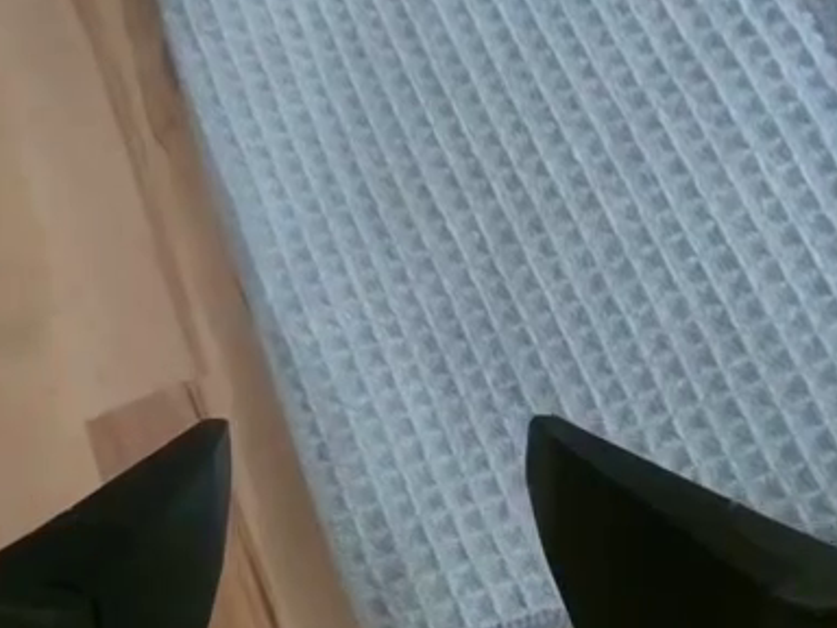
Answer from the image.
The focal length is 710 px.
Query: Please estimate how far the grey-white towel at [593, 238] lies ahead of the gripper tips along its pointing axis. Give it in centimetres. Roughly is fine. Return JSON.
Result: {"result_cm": 9}
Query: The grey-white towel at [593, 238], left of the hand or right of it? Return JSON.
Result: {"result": "right"}
